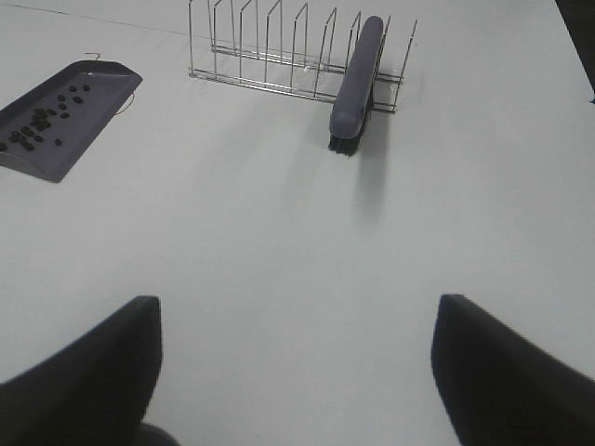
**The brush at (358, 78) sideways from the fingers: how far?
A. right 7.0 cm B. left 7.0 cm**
A

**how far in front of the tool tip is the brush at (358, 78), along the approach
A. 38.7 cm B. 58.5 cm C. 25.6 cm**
A

